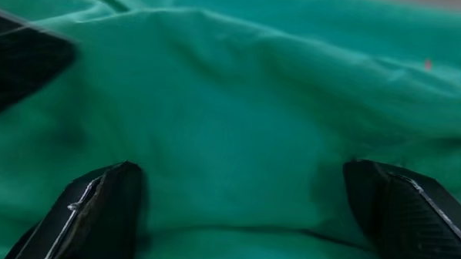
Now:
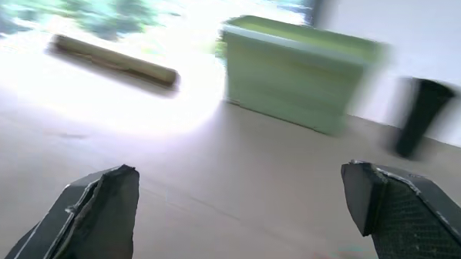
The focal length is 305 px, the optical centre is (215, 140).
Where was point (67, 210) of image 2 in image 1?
on the gripper
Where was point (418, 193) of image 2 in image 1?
on the gripper
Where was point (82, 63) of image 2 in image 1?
out of view
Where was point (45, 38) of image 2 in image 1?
out of view
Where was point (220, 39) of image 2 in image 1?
out of view
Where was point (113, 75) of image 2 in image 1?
out of view
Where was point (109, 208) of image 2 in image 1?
on the gripper
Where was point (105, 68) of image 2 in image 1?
out of view
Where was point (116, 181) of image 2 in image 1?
on the gripper
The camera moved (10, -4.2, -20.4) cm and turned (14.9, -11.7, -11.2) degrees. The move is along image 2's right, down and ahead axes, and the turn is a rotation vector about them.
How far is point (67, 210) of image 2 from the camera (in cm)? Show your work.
In image 1: it moves with the camera, so can't triangulate
Depth by eye ≈ 6.7 cm
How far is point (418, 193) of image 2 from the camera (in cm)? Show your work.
In image 1: it moves with the camera, so can't triangulate
Depth by eye ≈ 7.0 cm
